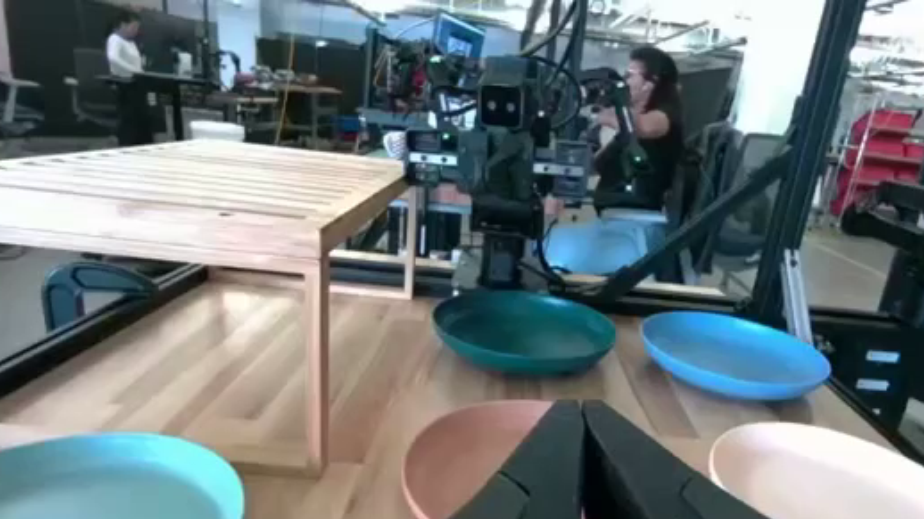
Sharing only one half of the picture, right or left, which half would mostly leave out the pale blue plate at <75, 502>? right
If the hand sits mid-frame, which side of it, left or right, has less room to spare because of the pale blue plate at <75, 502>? left
